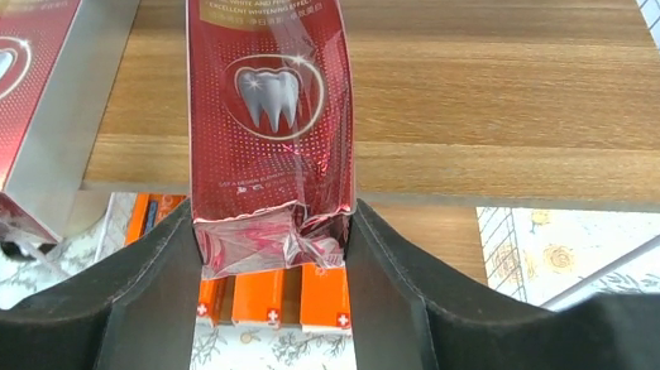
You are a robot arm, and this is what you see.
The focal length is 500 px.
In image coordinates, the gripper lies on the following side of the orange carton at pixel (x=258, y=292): right.
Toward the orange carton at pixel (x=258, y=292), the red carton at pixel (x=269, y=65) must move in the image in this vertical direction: down.
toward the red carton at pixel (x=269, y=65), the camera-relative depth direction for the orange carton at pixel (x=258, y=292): closer
